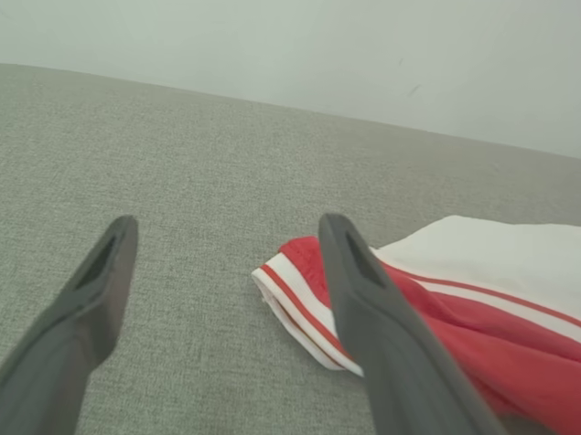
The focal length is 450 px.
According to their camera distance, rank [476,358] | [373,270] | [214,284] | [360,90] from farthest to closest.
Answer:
[360,90] → [214,284] → [476,358] → [373,270]

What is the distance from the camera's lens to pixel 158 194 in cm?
27.8

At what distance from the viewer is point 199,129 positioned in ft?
1.211

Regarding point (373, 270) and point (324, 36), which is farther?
point (324, 36)

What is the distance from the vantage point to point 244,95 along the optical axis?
0.641m

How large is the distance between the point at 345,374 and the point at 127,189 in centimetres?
17.1

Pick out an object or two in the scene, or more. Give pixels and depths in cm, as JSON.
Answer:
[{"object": "garment", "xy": [560, 325], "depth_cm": 21.3}]

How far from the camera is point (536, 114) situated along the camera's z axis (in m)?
0.701

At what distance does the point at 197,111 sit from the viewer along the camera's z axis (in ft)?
1.338

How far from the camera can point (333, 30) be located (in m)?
0.605

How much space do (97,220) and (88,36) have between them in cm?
44.4

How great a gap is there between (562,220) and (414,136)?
154 mm

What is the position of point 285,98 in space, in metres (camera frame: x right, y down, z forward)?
(-0.009, -0.175, 0.647)

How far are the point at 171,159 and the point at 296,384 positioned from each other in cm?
18.6

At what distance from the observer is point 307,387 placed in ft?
0.665

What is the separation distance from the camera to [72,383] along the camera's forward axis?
0.223ft

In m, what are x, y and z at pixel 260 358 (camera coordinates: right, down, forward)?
(-0.014, 0.066, 0.207)

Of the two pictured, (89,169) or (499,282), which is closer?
(499,282)
